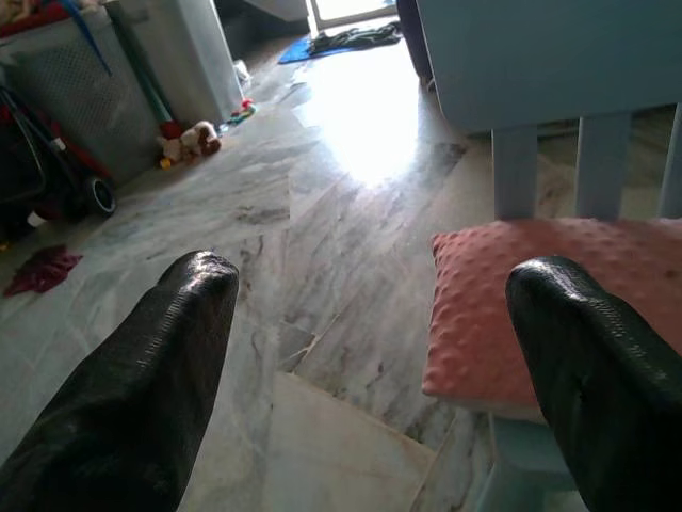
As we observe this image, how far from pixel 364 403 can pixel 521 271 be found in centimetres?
77.9

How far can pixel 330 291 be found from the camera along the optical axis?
1.047 metres

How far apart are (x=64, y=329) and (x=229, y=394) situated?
23.37 inches

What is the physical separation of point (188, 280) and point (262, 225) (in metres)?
1.247

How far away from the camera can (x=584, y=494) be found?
0.244 feet

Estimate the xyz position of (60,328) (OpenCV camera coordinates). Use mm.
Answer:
(-780, 192, 1184)

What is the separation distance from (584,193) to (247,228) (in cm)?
99.0

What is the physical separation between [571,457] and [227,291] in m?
0.075

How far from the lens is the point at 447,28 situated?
442 mm

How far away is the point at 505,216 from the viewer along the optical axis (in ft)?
1.773

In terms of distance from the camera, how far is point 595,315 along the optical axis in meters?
0.073

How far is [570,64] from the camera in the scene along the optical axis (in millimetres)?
444

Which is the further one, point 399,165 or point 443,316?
point 399,165

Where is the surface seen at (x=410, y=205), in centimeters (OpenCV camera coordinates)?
(18.9, -14.8, 121.7)

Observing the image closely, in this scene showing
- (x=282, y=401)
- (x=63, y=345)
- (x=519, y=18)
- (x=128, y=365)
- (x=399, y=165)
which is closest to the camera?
(x=128, y=365)

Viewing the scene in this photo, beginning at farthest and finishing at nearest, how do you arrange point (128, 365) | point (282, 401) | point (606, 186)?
point (282, 401) > point (606, 186) > point (128, 365)

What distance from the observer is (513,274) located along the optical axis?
0.339 feet

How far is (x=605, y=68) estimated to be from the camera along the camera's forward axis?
441 mm

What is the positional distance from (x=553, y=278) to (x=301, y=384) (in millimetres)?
850

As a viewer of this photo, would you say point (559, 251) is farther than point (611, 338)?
Yes

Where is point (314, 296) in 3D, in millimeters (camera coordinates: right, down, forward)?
(-70, 92, 1050)

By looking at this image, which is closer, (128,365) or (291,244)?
(128,365)

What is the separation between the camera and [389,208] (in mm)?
1231
